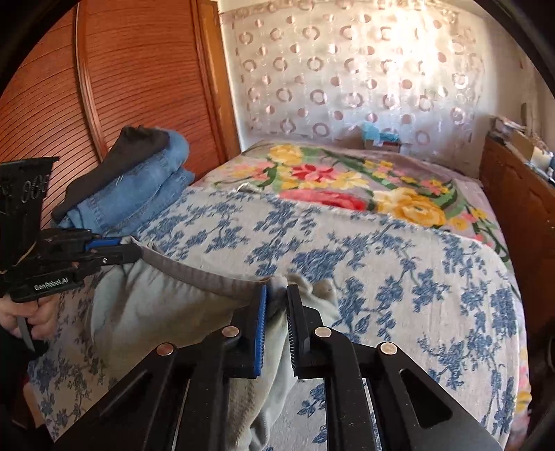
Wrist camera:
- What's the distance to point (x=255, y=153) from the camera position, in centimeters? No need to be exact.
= 119
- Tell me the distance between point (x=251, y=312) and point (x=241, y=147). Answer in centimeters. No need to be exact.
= 238
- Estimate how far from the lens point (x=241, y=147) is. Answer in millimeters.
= 2208
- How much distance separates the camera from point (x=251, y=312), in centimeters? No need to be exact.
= 9
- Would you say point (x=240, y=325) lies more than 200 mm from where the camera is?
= No
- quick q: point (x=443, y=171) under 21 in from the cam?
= No
